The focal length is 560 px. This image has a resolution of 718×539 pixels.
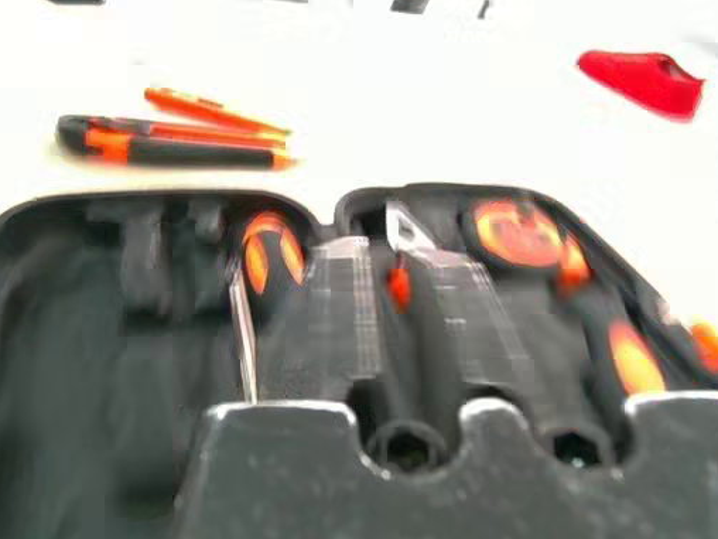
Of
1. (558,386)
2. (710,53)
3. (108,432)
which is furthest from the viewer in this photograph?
(710,53)

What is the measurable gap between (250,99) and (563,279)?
27.5cm

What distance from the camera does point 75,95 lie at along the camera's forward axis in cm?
37.9

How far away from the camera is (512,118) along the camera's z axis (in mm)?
504

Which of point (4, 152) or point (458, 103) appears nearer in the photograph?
point (4, 152)

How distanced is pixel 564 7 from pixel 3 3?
2.764 ft

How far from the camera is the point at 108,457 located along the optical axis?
7.12 inches

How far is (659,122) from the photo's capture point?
53.0 cm

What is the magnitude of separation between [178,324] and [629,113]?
488 mm

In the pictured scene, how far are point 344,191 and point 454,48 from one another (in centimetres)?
37.3

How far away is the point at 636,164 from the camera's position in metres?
0.48

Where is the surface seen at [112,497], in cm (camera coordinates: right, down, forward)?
(-7.5, 6.9, 17.0)

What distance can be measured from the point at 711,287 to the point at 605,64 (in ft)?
1.00

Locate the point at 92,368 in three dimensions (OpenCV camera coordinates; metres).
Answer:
(-0.100, 0.037, 0.208)

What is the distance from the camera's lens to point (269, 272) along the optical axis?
239 millimetres

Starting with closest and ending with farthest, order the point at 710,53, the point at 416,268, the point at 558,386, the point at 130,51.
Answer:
1. the point at 416,268
2. the point at 558,386
3. the point at 130,51
4. the point at 710,53

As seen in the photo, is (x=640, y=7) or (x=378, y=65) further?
(x=640, y=7)

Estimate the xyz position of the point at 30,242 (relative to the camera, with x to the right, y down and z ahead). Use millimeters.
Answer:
(-140, -12, 233)

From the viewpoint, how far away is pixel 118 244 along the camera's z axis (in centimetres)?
25.3

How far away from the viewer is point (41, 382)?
0.20 m

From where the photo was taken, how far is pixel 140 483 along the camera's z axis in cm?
16.6

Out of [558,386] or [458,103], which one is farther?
[458,103]

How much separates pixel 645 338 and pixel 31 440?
0.806 ft
